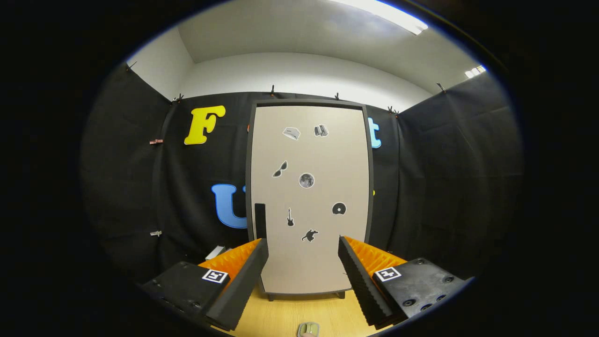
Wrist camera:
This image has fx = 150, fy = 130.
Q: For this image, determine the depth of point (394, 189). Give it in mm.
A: It's 1074 millimeters away.
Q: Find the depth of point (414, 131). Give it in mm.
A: Its depth is about 962 millimeters.
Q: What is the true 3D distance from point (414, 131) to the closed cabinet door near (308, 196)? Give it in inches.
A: 45.0 inches or so.
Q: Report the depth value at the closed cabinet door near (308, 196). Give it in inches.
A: The camera is 16.9 inches from the closed cabinet door near (308, 196).
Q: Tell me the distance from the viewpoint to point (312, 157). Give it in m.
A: 0.437 meters, roughly.
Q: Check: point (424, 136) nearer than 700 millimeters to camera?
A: no
